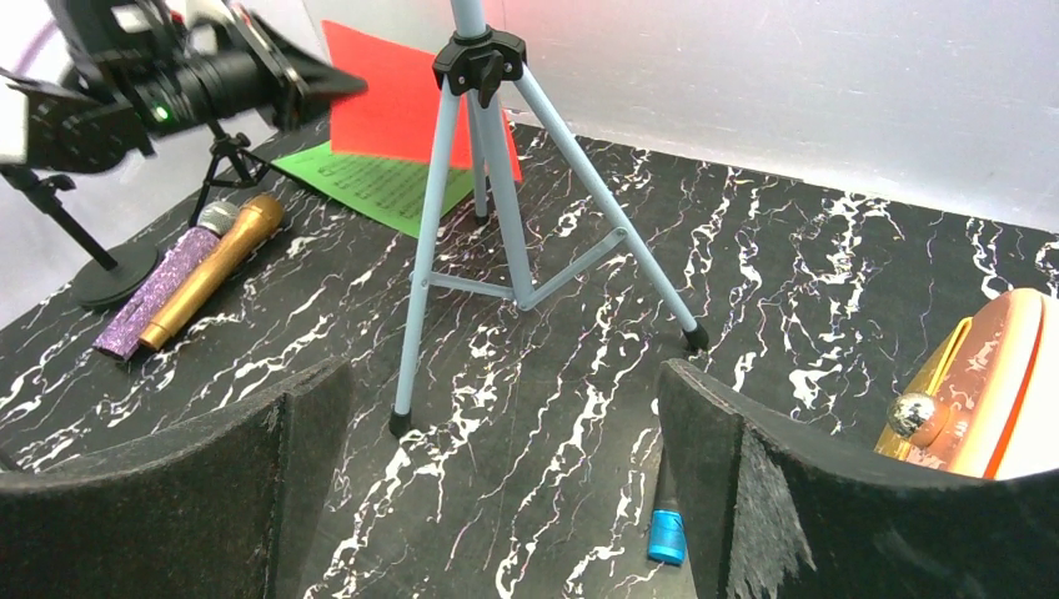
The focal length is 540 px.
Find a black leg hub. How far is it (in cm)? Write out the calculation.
Position in the image: (480, 61)
Edges: (446, 45), (515, 80)
Size in pixels = sqrt((515 - 446)^2 + (80 - 45)^2) = 77 px
True size: about 4.9 cm
Distance from the camera = focal length * true size / size in pixels = 540 * 4.9 / 77 = 34.4 cm
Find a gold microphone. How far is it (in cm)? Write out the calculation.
Position in the image: (259, 217)
Edges: (141, 342), (276, 200)
Size in pixels = sqrt((276 - 141)^2 + (342 - 200)^2) = 196 px
True size: about 23.1 cm
Distance from the camera = focal length * true size / size in pixels = 540 * 23.1 / 196 = 63.6 cm
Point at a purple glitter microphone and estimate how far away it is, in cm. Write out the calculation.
Position in the image: (119, 340)
Edges: (107, 355), (231, 203)
Size in pixels = sqrt((231 - 107)^2 + (355 - 203)^2) = 196 px
True size: about 23.3 cm
Distance from the camera = focal length * true size / size in pixels = 540 * 23.3 / 196 = 64.2 cm
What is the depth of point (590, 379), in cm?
51.0
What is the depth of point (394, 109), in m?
0.55
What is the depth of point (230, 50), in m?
0.48
